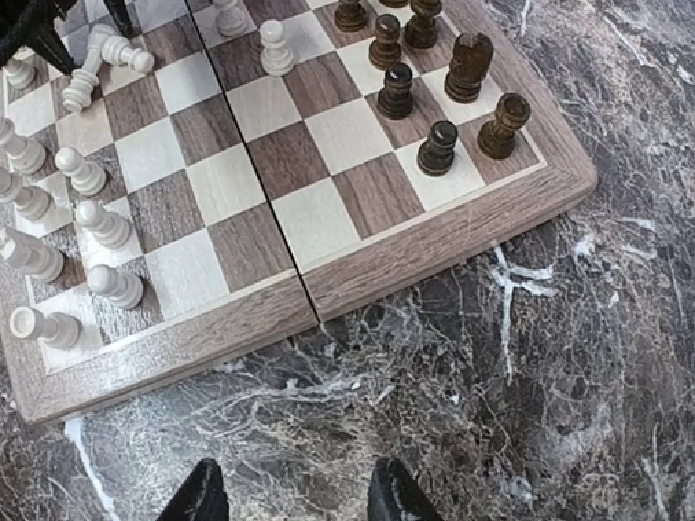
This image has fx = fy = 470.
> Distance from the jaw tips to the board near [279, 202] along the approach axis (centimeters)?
About 12.1 cm, forward only.
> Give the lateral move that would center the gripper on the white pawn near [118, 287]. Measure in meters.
0.071 m left, more or less.
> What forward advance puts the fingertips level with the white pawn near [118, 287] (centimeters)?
The white pawn near [118, 287]: 8.9 cm.
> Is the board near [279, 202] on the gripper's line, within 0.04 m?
Yes.
